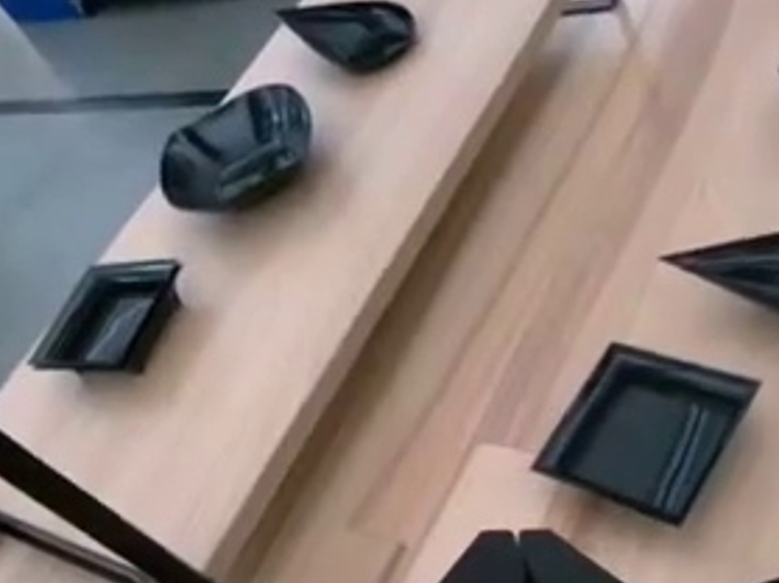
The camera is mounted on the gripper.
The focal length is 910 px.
**Give me the width of the small square plate at 651,417, please.**
Around 2.3in, I'd say.

**Tell me the distance from the viewpoint to the small square plate at 651,417.**
I'd estimate 13.1in.

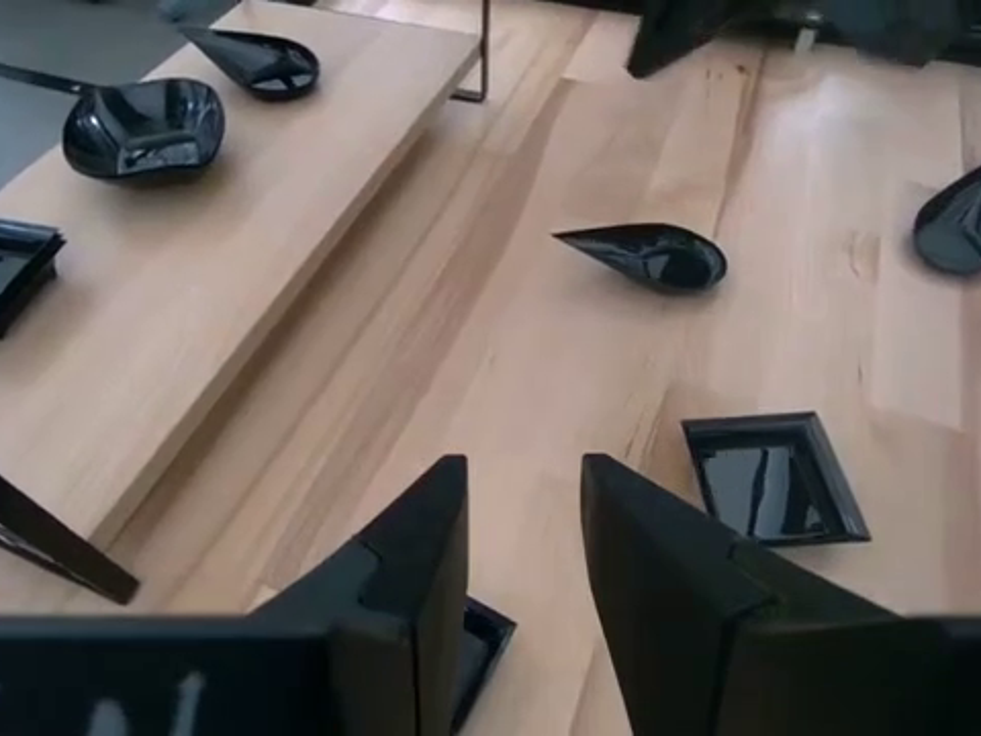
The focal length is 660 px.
**Tell me the distance from the viewpoint to the glossy black teardrop plate at 657,254.**
I'd estimate 14.0in.

